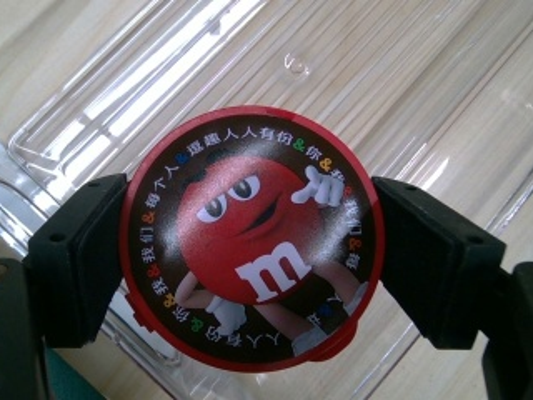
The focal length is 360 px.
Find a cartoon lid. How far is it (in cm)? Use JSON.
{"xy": [254, 245], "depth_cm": 7.6}
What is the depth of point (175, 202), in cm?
7.8
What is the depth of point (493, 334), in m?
0.068
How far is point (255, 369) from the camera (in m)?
0.075
